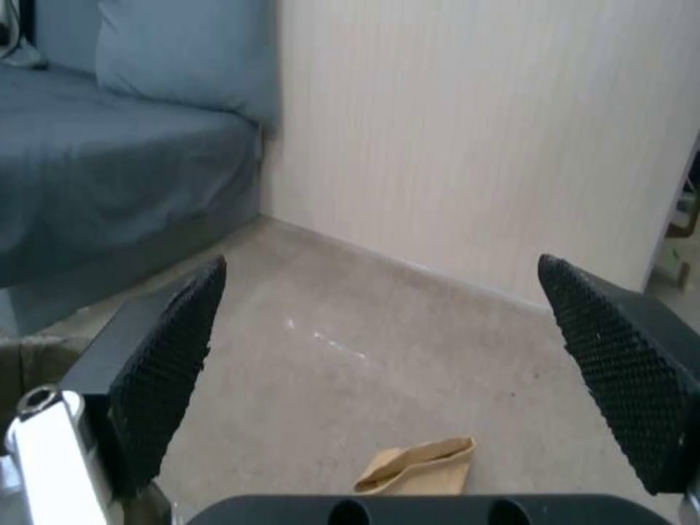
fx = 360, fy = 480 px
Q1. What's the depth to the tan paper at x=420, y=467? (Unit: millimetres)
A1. 558 millimetres

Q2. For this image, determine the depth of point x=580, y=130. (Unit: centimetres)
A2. 89.7 centimetres

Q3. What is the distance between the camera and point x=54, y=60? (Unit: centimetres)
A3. 138.6 centimetres

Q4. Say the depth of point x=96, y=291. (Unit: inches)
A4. 32.3 inches

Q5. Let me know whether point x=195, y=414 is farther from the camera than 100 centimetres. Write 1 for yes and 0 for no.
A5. 0

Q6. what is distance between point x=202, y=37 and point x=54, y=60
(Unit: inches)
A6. 30.9 inches

